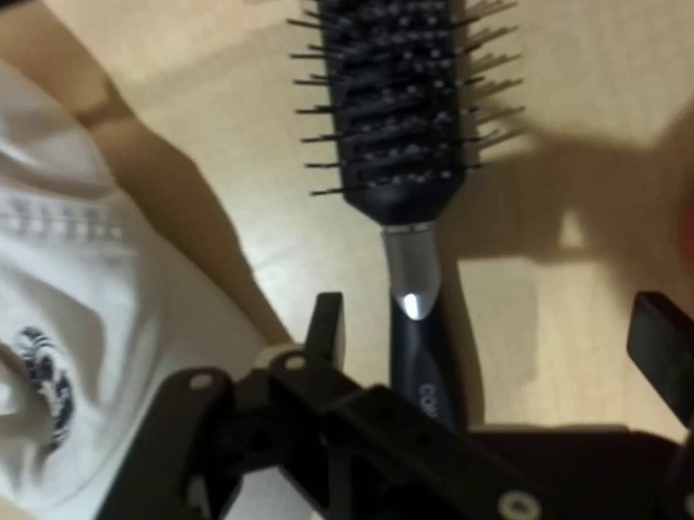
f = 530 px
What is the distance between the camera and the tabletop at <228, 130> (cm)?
It's 20.5 centimeters away.

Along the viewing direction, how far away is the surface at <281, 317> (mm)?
217 millimeters, roughly.

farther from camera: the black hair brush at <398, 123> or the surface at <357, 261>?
The surface at <357, 261> is deeper.

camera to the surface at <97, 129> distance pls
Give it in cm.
I'd estimate 21.4 centimeters.

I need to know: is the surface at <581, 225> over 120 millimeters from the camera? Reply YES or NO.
YES

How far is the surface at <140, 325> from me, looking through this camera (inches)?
Roughly 7.1 inches from the viewpoint.

